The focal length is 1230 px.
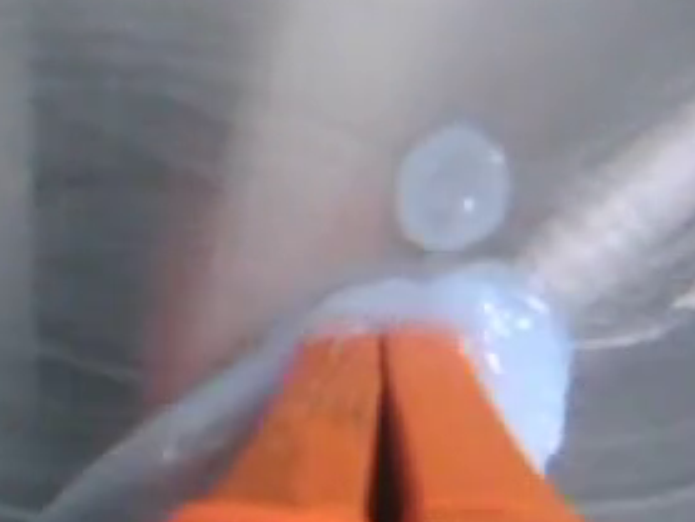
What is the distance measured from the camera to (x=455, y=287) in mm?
127

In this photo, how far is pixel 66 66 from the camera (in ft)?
0.381

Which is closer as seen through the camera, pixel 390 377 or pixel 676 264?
pixel 390 377

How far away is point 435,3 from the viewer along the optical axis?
12.0 centimetres

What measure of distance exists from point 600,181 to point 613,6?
0.018 metres

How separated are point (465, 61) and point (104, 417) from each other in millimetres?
50

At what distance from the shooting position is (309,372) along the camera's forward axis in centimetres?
10.7

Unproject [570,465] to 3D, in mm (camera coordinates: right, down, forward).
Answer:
(24, 21, 134)

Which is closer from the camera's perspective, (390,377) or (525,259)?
(390,377)

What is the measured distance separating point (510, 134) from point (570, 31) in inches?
0.47

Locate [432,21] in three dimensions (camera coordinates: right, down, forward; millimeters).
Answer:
(8, -24, 120)

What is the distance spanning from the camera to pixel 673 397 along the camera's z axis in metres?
0.134

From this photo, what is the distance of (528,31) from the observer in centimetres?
12.2

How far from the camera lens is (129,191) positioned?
12.0cm

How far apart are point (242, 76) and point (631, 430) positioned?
0.184 feet

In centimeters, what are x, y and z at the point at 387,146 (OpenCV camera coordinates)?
(0.4, -1.1, 12.3)

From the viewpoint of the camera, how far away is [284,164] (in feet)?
0.400

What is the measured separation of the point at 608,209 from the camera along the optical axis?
0.419ft

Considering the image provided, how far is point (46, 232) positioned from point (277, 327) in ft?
0.080

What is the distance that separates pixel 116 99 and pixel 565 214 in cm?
4.7
